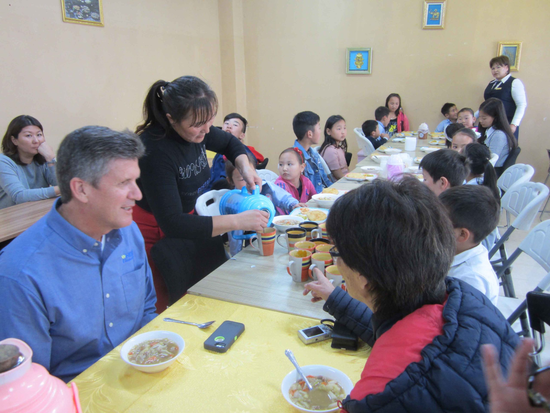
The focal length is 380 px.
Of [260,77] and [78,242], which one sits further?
[260,77]

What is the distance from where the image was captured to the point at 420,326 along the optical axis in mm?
724

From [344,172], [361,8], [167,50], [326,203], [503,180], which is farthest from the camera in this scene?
[361,8]

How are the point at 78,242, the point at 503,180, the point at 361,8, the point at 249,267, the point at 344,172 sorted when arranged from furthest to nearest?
1. the point at 361,8
2. the point at 344,172
3. the point at 503,180
4. the point at 249,267
5. the point at 78,242

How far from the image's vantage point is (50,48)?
12.4ft

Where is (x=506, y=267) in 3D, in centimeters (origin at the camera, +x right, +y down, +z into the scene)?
(126, 33, 208)

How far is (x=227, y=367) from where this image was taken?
1.02 metres

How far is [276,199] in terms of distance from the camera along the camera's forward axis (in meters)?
2.56

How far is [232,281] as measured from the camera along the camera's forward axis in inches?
59.1

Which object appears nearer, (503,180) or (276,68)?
(503,180)

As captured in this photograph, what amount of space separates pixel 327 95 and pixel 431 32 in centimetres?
188

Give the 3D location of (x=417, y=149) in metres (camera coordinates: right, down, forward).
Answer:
(1.80, -0.72, 4.83)

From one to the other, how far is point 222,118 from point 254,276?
5.53 meters

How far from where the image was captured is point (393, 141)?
553 centimetres

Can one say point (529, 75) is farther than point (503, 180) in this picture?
Yes

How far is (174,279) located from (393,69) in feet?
19.4

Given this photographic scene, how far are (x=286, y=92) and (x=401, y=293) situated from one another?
6.48m

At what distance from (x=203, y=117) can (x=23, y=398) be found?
1.24 metres

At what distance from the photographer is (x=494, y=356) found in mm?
504

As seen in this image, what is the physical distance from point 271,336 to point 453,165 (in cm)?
156

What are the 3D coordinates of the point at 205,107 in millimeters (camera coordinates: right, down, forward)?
(-294, -416, 1611)

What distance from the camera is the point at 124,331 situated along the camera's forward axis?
1.34 metres

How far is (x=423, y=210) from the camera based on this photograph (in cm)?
76
